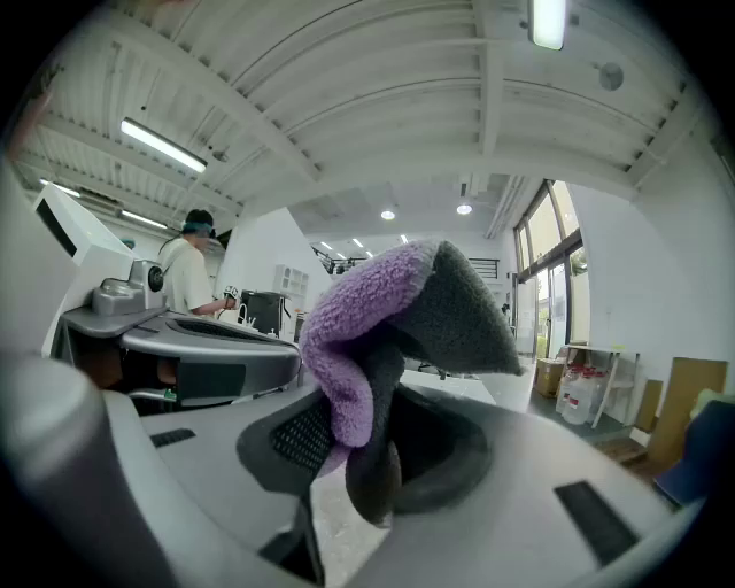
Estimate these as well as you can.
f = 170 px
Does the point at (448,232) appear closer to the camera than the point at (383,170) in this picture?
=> No
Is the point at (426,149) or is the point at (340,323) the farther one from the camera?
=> point at (426,149)
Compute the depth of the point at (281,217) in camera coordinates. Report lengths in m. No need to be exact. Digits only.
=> 3.8
